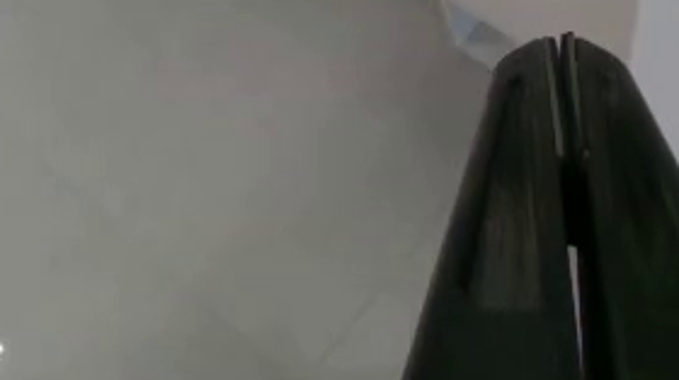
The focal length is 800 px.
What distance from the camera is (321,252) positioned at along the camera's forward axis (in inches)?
43.39

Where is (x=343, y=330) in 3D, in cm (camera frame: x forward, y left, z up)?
(106.7, -1.0, -18.0)

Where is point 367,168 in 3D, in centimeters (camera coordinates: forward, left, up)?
(110.7, -4.2, 3.1)

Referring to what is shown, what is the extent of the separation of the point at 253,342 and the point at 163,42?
1.556ft

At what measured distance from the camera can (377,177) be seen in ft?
3.607

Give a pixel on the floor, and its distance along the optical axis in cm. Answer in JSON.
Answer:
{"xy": [25, 110], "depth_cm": 128.8}

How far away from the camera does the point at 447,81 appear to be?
1.104 meters

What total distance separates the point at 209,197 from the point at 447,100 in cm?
35.7

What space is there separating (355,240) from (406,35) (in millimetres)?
303

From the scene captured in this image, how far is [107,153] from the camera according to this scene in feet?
4.045

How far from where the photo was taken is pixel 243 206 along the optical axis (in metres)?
1.151

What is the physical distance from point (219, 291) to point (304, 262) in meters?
0.121

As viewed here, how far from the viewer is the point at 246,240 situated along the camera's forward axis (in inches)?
44.80

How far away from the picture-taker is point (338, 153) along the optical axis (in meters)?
1.125

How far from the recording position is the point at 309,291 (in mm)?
1095
